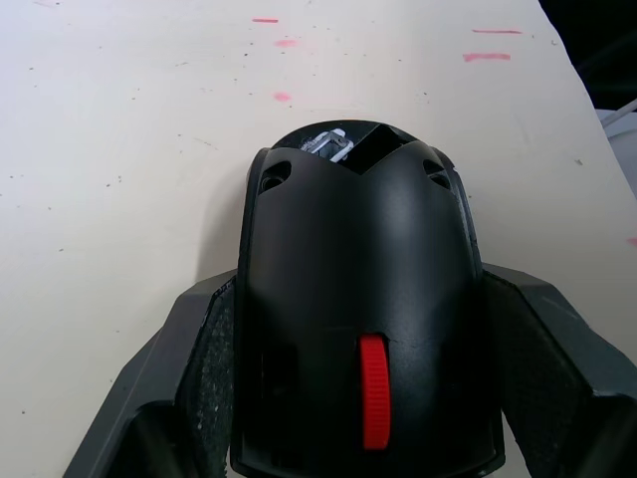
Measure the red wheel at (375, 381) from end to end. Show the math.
Actual size ≈ 2.0 cm
Endpoints: (373, 334), (378, 449)
Size in the image = √((378 - 373)² + (449 - 334)²) = 115 px
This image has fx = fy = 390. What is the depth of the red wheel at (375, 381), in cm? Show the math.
Distance from the camera = focal length × actual size / size in the image = 390 × 2.0 / 115 = 6.8 cm
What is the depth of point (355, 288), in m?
0.081
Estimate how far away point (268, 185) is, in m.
0.102
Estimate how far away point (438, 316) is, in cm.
8.0
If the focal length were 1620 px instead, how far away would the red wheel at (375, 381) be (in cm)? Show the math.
Distance from the camera = focal length × actual size / size in the image = 1620 × 2.0 / 115 = 28.2 cm
